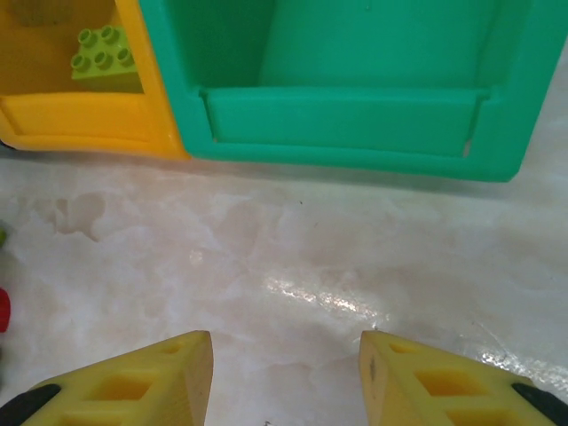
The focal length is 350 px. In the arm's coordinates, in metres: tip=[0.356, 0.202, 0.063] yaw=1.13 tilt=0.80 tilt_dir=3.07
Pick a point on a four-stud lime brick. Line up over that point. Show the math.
Four-stud lime brick: pixel (102, 53)
Where the gripper would land: (330, 338)
Error right in the image ≈ -0.114 m
Error up in the image ≈ 0.148 m
Image right, in the arm's axes = (cos(yaw), sin(yaw)) = (cos(1.13), sin(1.13)) = (0.427, 0.904)
Image up, in the arm's axes = (-sin(yaw), cos(yaw)) = (-0.904, 0.427)
Move = error right · image right + error up · image up = -0.114 · (0.427, 0.904) + 0.148 · (-0.904, 0.427) = (-0.182, -0.040) m
Target = tip + move = (0.356, 0.202) + (-0.182, -0.040) = (0.174, 0.162) m
Length of the move = √((-0.182)² + (-0.040)²) = 0.186 m
Lined up to begin with (within 0.02 m)? 0.186 ≥ 0.02, so no
